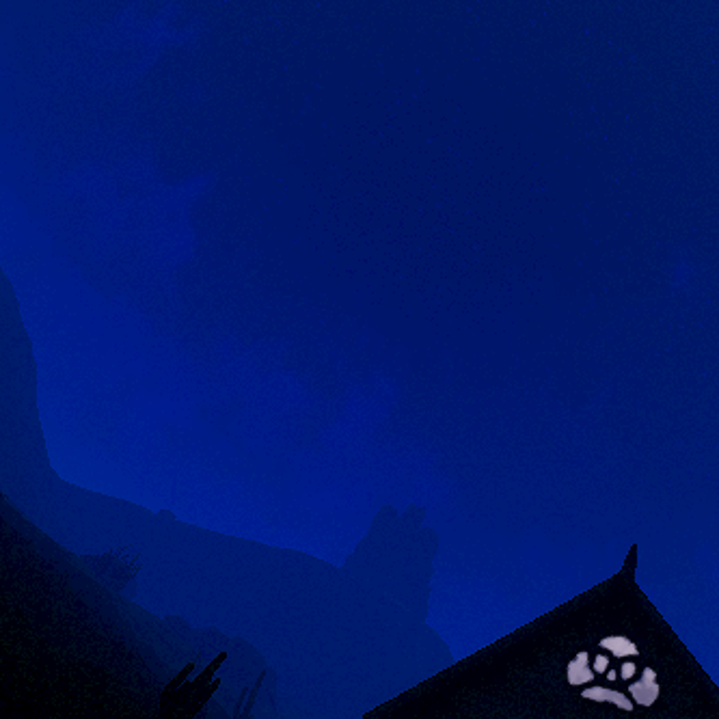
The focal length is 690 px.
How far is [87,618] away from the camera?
3758 cm

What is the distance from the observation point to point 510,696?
17.3 meters

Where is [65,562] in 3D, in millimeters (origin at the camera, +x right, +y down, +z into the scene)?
(-22535, 15647, 51025)

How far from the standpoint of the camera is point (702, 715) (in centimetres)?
1505

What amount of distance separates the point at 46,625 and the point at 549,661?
61.8 ft

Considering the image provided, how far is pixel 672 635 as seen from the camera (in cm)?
1563

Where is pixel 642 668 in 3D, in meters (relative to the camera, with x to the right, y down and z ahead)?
(6.61, 7.30, 16.21)

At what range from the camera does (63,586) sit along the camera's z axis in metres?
37.9

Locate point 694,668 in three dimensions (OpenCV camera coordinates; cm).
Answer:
(722, 674, 1501)

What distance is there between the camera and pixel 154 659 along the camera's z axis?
49.2 metres

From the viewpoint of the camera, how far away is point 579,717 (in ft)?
53.0

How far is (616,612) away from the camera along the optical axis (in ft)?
55.9

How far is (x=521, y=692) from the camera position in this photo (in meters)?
17.2
